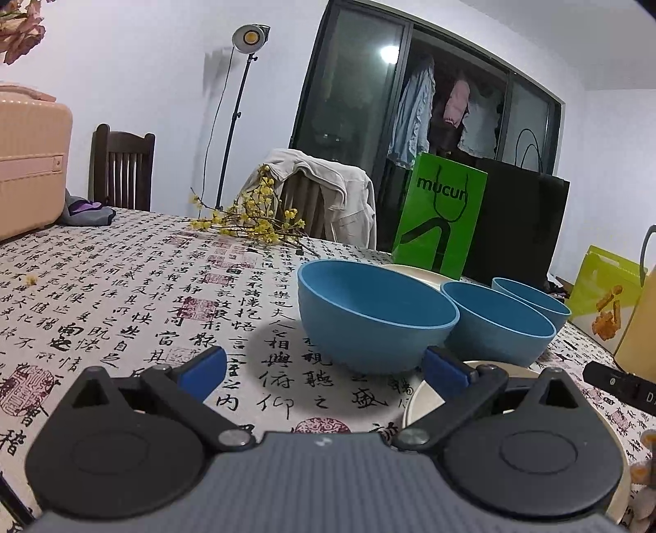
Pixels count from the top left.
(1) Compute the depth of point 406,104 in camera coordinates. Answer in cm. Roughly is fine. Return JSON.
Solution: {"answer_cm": 254}
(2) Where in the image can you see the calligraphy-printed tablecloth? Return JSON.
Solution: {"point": [123, 287]}
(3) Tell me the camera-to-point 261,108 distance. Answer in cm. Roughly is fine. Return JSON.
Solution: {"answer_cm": 171}
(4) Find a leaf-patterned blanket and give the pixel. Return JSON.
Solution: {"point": null}
